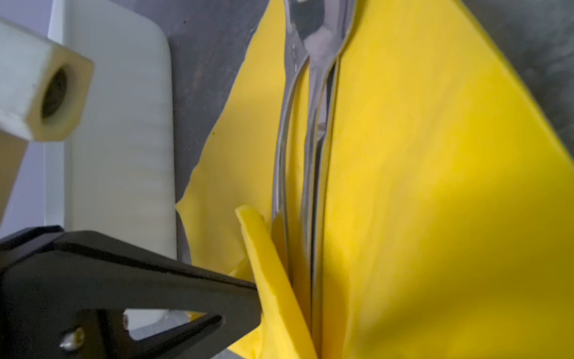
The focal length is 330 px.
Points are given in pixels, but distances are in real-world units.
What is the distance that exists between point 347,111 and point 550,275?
78 mm

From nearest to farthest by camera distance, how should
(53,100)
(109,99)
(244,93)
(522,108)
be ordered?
(522,108)
(53,100)
(244,93)
(109,99)

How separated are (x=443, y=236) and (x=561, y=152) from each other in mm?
33

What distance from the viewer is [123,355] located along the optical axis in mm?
153

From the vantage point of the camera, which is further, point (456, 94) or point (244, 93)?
point (244, 93)

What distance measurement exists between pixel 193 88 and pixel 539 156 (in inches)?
9.09

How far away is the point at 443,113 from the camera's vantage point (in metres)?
0.086

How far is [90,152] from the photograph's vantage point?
0.239 m

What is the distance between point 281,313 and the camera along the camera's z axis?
0.388ft

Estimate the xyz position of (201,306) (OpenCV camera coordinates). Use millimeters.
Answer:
(-33, 48, 140)

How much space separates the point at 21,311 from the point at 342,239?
0.103 m

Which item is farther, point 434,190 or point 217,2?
point 217,2

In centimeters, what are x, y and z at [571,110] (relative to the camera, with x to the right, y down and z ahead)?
(6.4, -1.5, 6.6)

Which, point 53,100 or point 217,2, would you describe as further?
point 217,2

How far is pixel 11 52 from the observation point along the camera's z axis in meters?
0.122

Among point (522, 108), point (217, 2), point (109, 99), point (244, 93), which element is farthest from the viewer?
point (109, 99)

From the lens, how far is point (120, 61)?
267 mm

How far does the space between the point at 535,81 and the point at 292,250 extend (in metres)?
0.102

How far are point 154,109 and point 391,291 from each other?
0.758 ft

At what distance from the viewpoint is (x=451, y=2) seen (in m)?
0.089

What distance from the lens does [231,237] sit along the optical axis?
19.5cm

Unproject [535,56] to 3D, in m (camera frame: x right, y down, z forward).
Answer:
(0.060, -0.028, 0.073)

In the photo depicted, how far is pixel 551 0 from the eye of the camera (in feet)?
0.236
